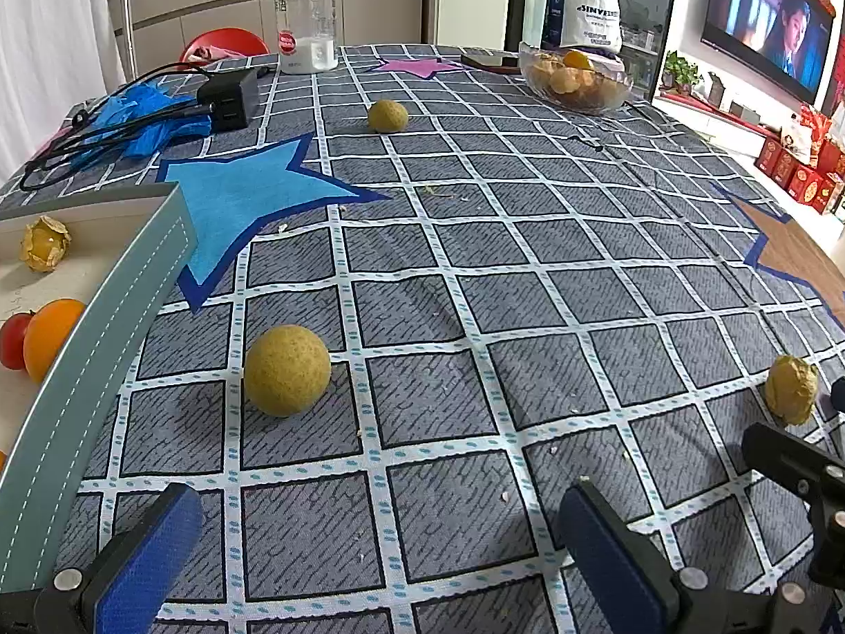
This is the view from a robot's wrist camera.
Q1. Would it be incorrect to say the papery husked fruit @ x=44, y=244 sits farther from the lens than the plastic bottle @ x=307, y=13?
[A] no [B] yes
A1. [B]

Q2. If a person looks straight into the lens, is the round yellow-green fruit @ x=286, y=369 on their left side relative to the papery husked fruit @ x=44, y=244?
[A] yes [B] no
A2. [A]

Q3. With 12 o'clock as straight ahead, which is closer to the direction of the papery husked fruit @ x=44, y=244 for a viewer in front of the camera looking back at it: 3 o'clock or 9 o'clock?
[A] 3 o'clock [B] 9 o'clock
A3. [A]

Q4. If a horizontal line swept up the image from its bottom edge, which would it touch first, the round yellow-green fruit @ x=286, y=369 or the papery husked fruit @ x=44, y=244?
[A] the round yellow-green fruit [B] the papery husked fruit
A4. [A]

Q5. If a gradient fades the image to black at its top edge, which of the papery husked fruit @ x=44, y=244 or the round yellow-green fruit @ x=286, y=369 would be dimmed more?
[A] the papery husked fruit [B] the round yellow-green fruit
A5. [A]

